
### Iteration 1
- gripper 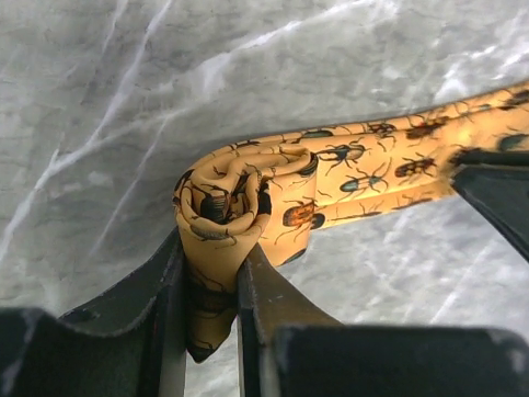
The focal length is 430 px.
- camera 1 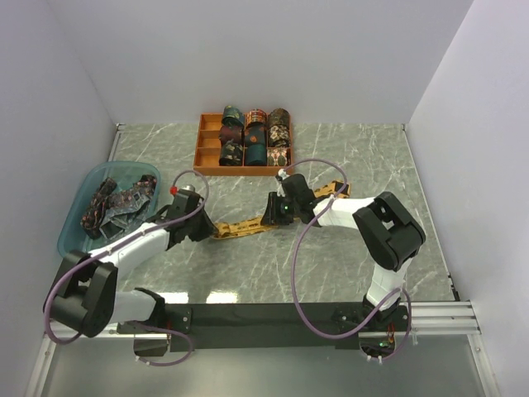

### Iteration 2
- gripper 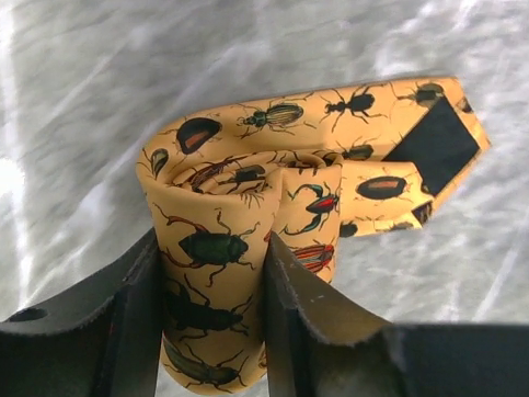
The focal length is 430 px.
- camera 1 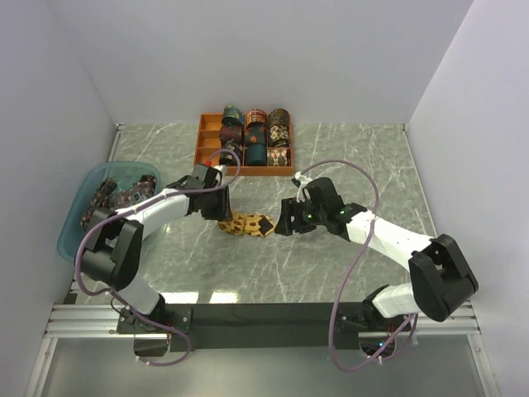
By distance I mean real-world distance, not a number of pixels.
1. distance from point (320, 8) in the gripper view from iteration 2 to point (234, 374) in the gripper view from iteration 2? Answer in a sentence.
They're about 13.6 centimetres apart.
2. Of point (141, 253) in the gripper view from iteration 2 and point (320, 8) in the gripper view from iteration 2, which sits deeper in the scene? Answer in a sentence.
The more distant is point (320, 8) in the gripper view from iteration 2.
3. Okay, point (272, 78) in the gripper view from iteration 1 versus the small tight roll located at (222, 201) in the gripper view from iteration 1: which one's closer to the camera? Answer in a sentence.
The small tight roll located at (222, 201) in the gripper view from iteration 1 is nearer.
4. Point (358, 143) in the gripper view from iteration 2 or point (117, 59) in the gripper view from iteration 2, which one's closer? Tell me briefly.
Going with point (117, 59) in the gripper view from iteration 2.
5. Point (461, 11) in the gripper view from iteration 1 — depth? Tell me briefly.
21.0 centimetres from the camera.
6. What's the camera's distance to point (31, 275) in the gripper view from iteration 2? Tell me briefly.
16.5 centimetres.
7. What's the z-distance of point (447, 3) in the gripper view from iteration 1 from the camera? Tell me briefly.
Looks like 20.3 centimetres.
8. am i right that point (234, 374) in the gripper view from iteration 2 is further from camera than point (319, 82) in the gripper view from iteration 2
No.
